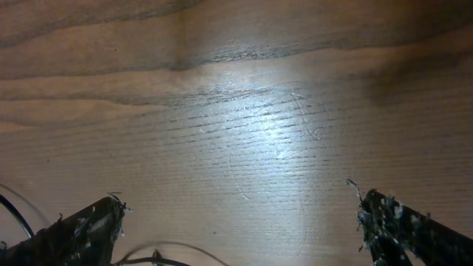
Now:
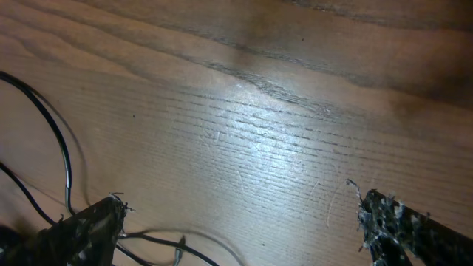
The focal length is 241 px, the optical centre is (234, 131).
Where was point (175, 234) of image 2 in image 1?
[149, 250]
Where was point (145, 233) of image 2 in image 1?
[125, 259]
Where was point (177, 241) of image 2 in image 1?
[151, 255]
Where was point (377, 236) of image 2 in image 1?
on the gripper
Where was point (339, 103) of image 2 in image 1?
[177, 90]
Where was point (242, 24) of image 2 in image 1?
[67, 55]
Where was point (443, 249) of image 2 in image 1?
on the gripper
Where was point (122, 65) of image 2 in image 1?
[11, 121]
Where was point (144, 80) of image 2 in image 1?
[35, 128]
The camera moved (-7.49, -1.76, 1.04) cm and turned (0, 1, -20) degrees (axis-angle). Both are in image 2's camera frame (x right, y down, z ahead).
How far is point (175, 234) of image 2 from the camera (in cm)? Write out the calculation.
In image 1: (149, 250)
Lens distortion: small
Corrected for the turn = (149, 250) rotated by (0, -1, 20) degrees = (108, 214)
Disparity in x = 108 − 175 = -67 px
Pixels from centre = 108 − 234 = -126 px
Depth = (focal length × move right − pixels from centre × move ahead) ÷ disparity = (241 × (-7.49) − (-126) × 1.04) ÷ (-67) = (-1805.09 − (-131.04)) ÷ (-67) = -1674.05 ÷ (-67) = 25.0 cm
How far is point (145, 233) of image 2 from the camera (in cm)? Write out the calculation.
In image 1: (125, 259)
Lens distortion: small
Corrected for the turn = (125, 259) rotated by (0, -1, 20) degrees = (82, 214)
Disparity in x = 82 − 145 = -63 px
Pixels from centre = 82 − 234 = -152 px
Depth = (focal length × move right − pixels from centre × move ahead) ÷ disparity = (241 × (-7.49) − (-152) × 1.04) ÷ (-63) = (-1805.09 − (-158.08)) ÷ (-63) = -1647.01 ÷ (-63) = 26.1 cm
